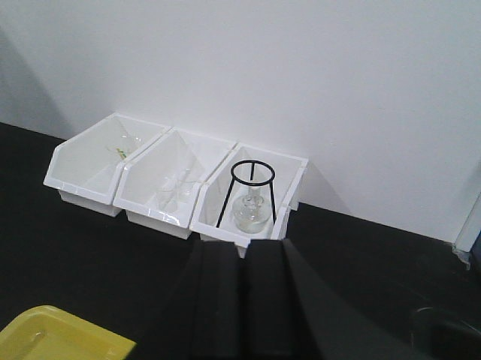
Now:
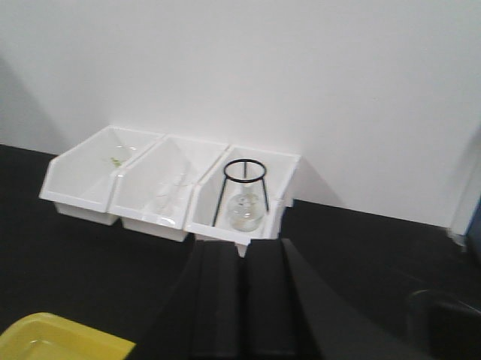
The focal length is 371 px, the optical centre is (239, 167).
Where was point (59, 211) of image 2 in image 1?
[63, 198]
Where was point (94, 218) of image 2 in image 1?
[97, 209]
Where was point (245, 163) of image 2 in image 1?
[253, 165]
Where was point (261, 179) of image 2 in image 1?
[269, 183]
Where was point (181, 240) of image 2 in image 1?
[185, 238]
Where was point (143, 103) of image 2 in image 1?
[153, 94]
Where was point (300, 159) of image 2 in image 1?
[307, 163]
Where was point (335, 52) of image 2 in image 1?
[355, 58]
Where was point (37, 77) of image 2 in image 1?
[45, 59]
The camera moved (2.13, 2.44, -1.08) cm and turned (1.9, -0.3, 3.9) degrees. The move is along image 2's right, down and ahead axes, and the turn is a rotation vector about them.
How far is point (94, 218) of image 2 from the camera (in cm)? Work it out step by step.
In image 1: (97, 209)
Lens distortion: small
Corrected for the turn = (97, 209) rotated by (-1.9, 0.3, -3.9) degrees = (102, 231)
Shift in y = 231 - 218 = 13 px
Pixels from centre = 231 - 167 = 64 px
Depth = (focal length × move down - pixels from centre × move ahead) / shift = (371 × 2.44 - 64 × (-1.08)) / 13 = (905.24 - (-69.12)) / 13 = 974.36 / 13 = 75.0 cm
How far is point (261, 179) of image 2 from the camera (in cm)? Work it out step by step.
In image 1: (269, 183)
Lens distortion: small
Corrected for the turn = (269, 183) rotated by (-1.9, 0.3, -3.9) degrees = (272, 193)
Shift in y = 193 - 179 = 14 px
Pixels from centre = 193 - 167 = 26 px
Depth = (focal length × move down - pixels from centre × move ahead) / shift = (371 × 2.44 - 26 × (-1.08)) / 14 = (905.24 - (-28.08)) / 14 = 933.32 / 14 = 66.7 cm
